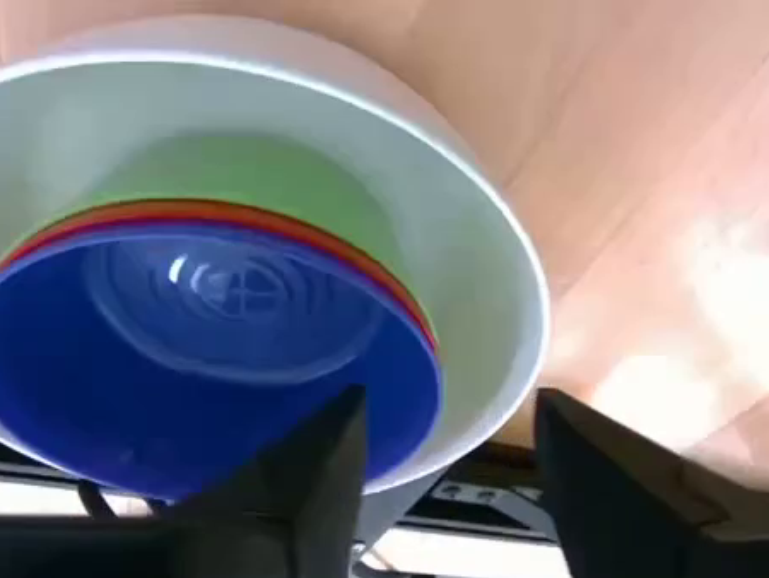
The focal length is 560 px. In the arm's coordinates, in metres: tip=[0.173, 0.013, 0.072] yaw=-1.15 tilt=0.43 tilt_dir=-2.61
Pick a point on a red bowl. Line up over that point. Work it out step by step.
Red bowl: at (272, 218)
Where the gripper would land: (421, 212)
Gap right in the image ≈ -0.034 m
Gap up in the image ≈ 0.025 m
Image right, in the arm's axes = (cos(yaw), sin(yaw)) = (cos(-1.15), sin(-1.15)) = (0.408, -0.913)
Image up, in the arm's axes = (-sin(yaw), cos(yaw)) = (0.913, 0.408)
Move = gap right * image right + gap up * image up = -0.034 * (0.408, -0.913) + 0.025 * (0.913, 0.408) = (0.009, 0.041) m
Target = tip + move = (0.173, 0.013) + (0.009, 0.041) = (0.182, 0.054) m
Distance to move = sqrt(0.009^2 + 0.041^2) = 0.042 m
Lined up before moving (within 0.02 m)? 0.042 >= 0.02, so no
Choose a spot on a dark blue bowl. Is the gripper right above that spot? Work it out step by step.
Dark blue bowl: at (188, 370)
Where the gripper would land: (421, 212)
Gap right in the image ≈ -0.072 m
Gap up in the image ≈ -0.041 m
Image right, in the arm's axes = (cos(yaw), sin(yaw)) = (cos(-1.15), sin(-1.15)) = (0.408, -0.913)
Image up, in the arm's axes = (-sin(yaw), cos(yaw)) = (0.913, 0.408)
Move = gap right * image right + gap up * image up = -0.072 * (0.408, -0.913) + (-0.041) * (0.913, 0.408) = (-0.067, 0.049) m
Target = tip + move = (0.173, 0.013) + (-0.067, 0.049) = (0.106, 0.062) m
Distance to move = sqrt((-0.067)^2 + 0.049^2) = 0.083 m
Lined up (within 0.02 m)? 0.083 >= 0.02, so no
